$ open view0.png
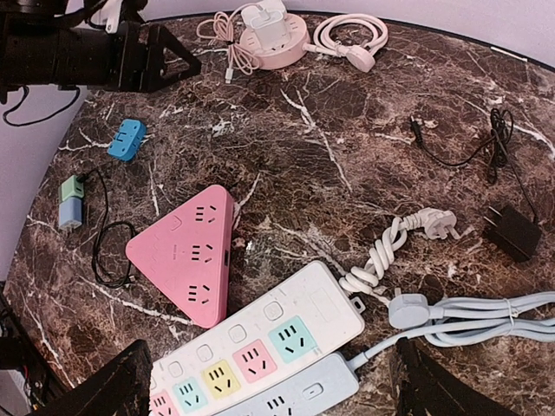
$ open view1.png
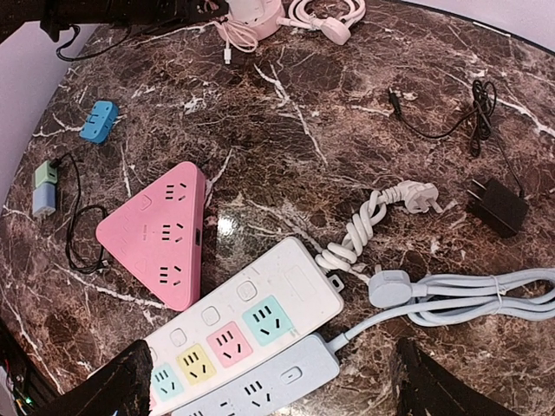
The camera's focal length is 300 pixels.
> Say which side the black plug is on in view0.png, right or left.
Right.
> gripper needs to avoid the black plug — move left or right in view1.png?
Left.
